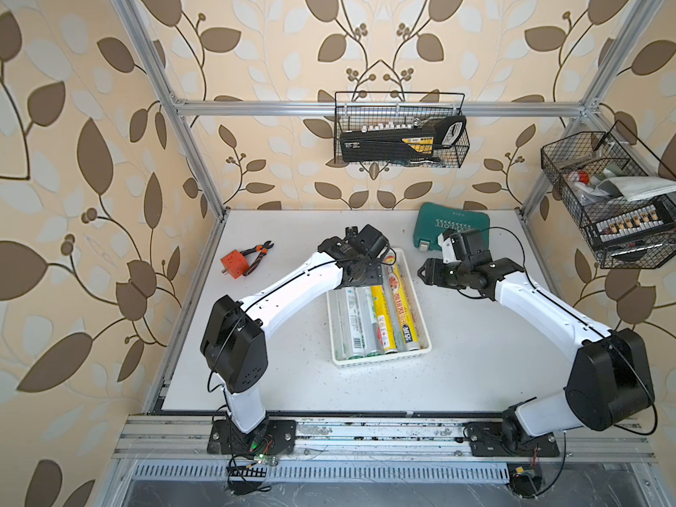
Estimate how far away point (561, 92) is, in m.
0.907
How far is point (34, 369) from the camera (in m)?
0.554
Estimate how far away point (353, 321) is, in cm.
85.0
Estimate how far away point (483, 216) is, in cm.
116.0
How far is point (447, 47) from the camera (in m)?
0.822
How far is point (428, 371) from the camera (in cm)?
86.1
